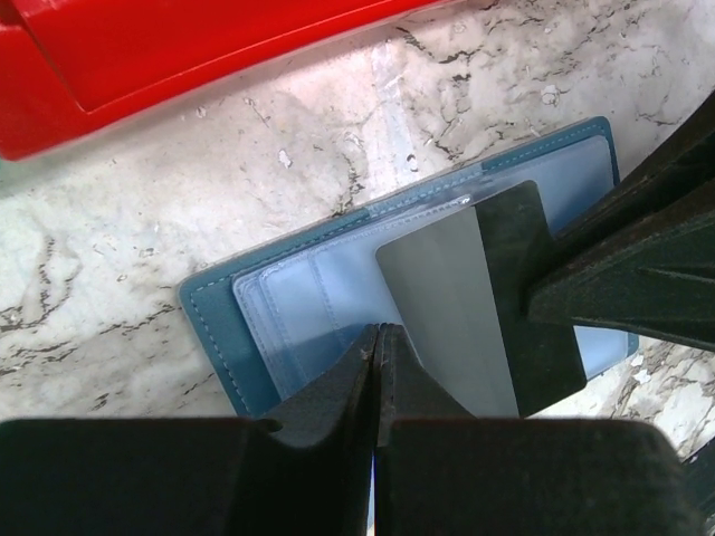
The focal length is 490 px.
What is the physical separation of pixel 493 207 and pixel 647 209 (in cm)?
4.6

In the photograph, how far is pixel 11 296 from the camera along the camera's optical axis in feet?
0.391

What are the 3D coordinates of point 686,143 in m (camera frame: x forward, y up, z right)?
(0.129, 0.036, 0.094)

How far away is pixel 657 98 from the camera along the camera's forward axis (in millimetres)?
189

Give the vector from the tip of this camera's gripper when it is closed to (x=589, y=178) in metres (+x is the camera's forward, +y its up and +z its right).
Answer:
(0.026, 0.054, 0.080)

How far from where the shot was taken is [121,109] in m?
0.090

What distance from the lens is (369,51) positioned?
0.140 m

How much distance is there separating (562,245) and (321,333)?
81 mm

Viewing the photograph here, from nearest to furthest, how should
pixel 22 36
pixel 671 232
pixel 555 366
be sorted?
1. pixel 22 36
2. pixel 671 232
3. pixel 555 366

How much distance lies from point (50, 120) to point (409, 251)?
9.3cm

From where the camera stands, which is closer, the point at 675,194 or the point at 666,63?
the point at 675,194

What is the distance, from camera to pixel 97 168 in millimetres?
121

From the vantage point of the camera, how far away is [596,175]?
175 mm

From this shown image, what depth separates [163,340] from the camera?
0.134 meters

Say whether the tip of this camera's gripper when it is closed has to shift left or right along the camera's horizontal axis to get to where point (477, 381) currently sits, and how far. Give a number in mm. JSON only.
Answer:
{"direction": "right", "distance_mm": 34}

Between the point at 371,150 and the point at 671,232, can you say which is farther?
the point at 371,150

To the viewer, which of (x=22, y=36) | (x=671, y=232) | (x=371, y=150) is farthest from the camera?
(x=371, y=150)

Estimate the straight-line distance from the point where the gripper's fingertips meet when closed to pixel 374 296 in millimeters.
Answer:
12

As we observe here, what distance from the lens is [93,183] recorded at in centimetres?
12.1

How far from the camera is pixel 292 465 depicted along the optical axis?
0.144ft

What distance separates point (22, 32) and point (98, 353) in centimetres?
8.1

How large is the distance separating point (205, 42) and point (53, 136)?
0.100 ft

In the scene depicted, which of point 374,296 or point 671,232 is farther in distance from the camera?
point 374,296

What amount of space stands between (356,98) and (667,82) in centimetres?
14.1

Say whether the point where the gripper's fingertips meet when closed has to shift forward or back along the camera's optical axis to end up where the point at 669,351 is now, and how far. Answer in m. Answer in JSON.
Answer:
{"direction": "forward", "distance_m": 0.078}

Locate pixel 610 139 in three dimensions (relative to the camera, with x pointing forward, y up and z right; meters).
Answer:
(0.175, 0.049, 0.096)

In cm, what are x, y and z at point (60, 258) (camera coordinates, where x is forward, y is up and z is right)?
(12.1, 0.2, -7.0)
